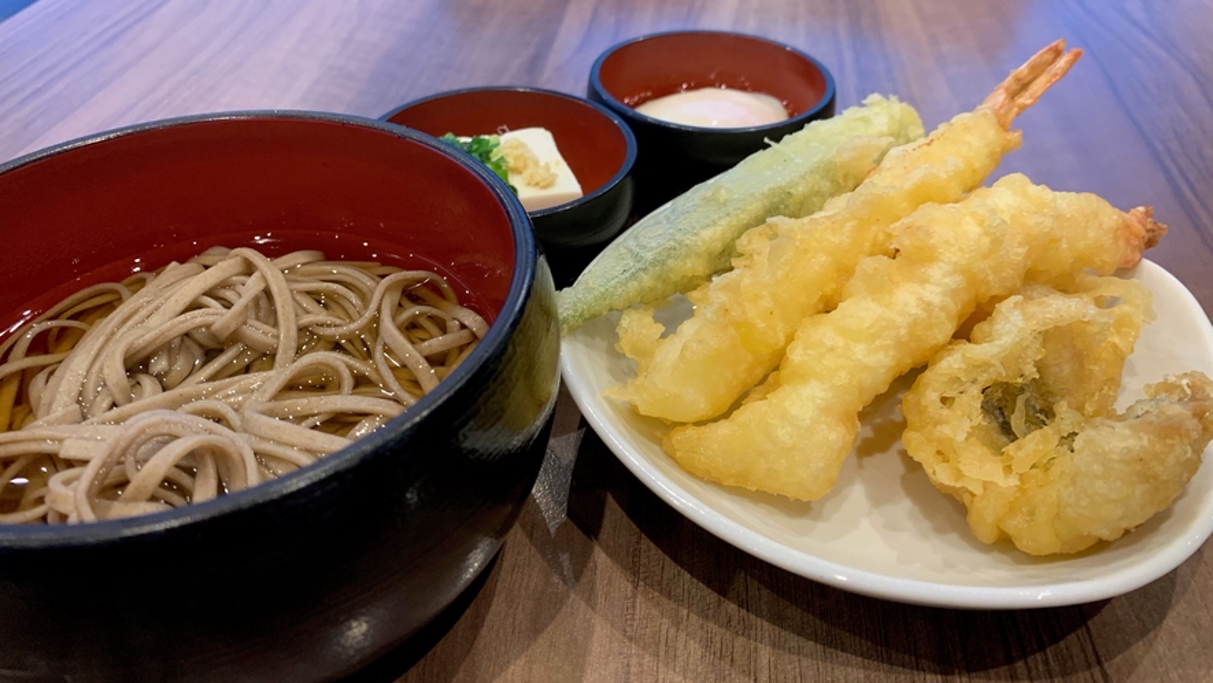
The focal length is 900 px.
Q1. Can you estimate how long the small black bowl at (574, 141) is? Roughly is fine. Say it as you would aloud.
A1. Eighty-one millimetres

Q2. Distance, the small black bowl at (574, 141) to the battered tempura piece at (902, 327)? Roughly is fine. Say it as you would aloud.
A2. One hundred sixty-one millimetres

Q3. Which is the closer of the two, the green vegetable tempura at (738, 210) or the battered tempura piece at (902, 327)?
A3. The battered tempura piece

